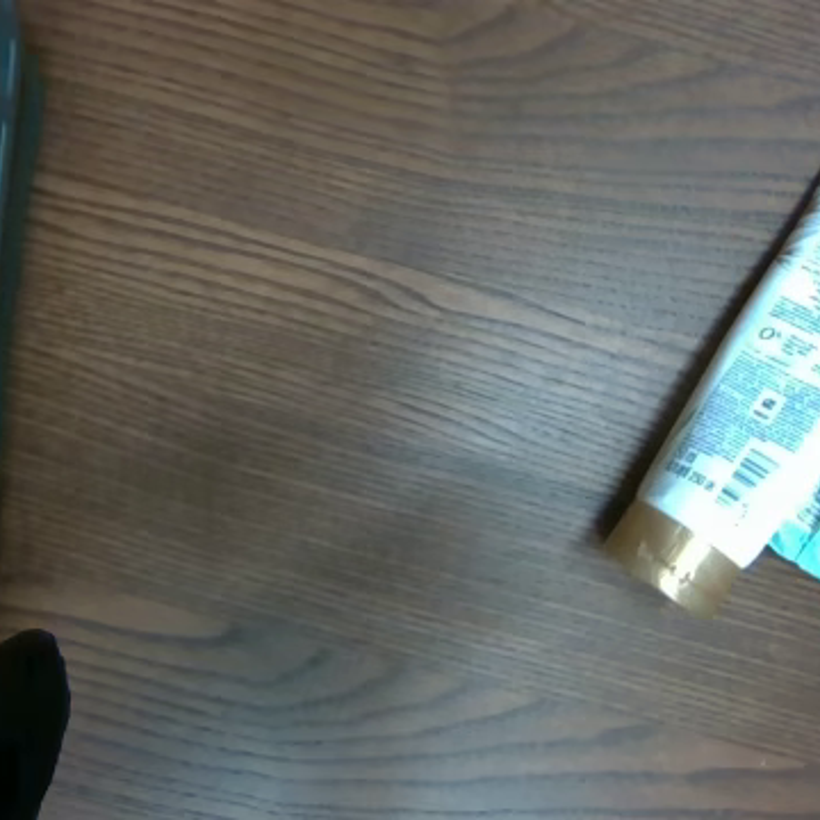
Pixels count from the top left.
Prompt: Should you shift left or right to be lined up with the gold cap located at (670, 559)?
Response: Right, I think.

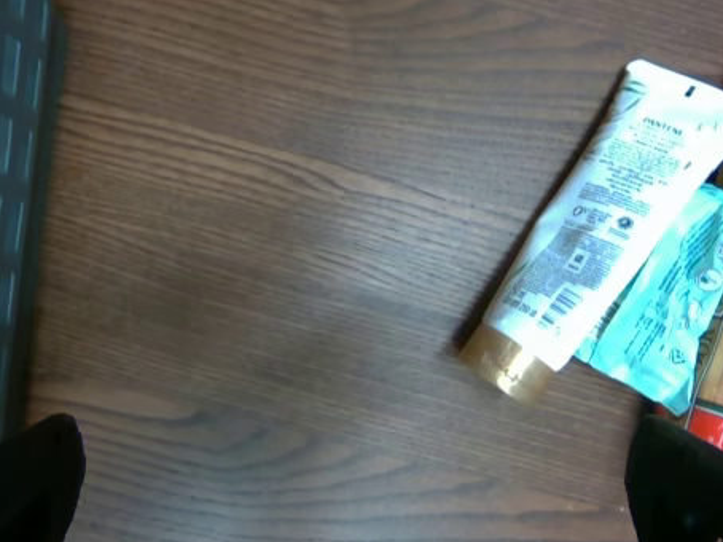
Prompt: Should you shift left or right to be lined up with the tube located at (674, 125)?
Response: Right, I think.

